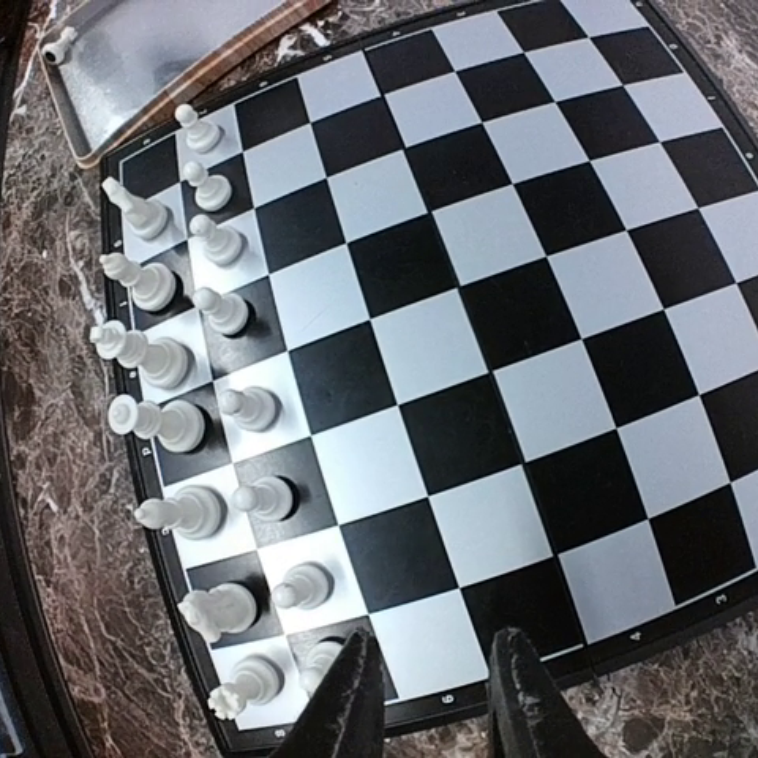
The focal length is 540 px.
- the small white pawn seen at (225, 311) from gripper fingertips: 14 centimeters.
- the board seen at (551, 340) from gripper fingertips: 11 centimeters.
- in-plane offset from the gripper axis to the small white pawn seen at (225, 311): Left by 8 centimeters, up by 3 centimeters.
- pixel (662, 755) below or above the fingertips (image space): Below.
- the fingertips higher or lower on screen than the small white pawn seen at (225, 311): Lower.
